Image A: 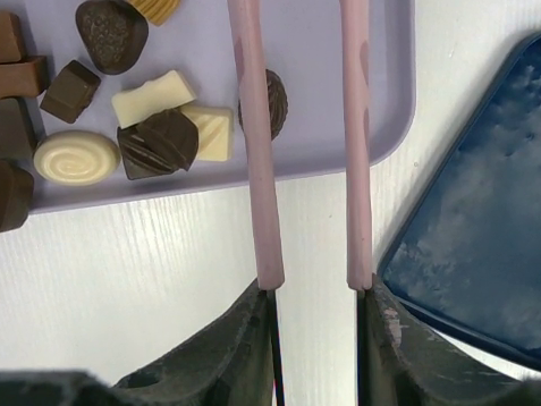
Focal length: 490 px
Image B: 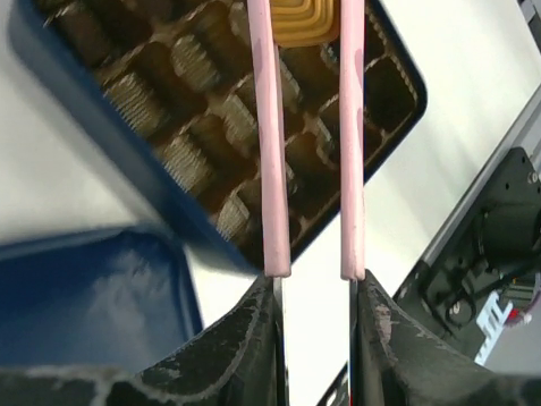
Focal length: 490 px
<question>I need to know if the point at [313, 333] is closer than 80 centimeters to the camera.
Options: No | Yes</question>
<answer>Yes</answer>
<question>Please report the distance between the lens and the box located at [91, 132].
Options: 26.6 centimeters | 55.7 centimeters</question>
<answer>26.6 centimeters</answer>
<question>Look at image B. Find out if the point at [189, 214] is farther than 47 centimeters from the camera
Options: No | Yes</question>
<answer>No</answer>
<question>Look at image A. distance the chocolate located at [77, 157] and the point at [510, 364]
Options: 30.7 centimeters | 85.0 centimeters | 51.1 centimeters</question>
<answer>30.7 centimeters</answer>
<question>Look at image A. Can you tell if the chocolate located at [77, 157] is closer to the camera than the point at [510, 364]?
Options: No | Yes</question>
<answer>Yes</answer>
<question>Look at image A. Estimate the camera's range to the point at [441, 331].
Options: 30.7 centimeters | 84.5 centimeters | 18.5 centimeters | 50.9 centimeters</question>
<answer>30.7 centimeters</answer>
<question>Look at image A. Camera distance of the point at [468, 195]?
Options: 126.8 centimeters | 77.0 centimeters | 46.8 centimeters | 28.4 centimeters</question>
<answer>28.4 centimeters</answer>
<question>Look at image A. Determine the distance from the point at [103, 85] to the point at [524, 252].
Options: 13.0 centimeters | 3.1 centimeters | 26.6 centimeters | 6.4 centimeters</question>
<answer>26.6 centimeters</answer>
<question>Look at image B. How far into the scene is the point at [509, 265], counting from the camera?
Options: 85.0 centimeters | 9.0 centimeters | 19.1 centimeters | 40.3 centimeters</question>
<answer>40.3 centimeters</answer>
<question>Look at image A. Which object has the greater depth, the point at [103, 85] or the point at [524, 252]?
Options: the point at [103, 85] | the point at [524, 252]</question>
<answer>the point at [524, 252]</answer>
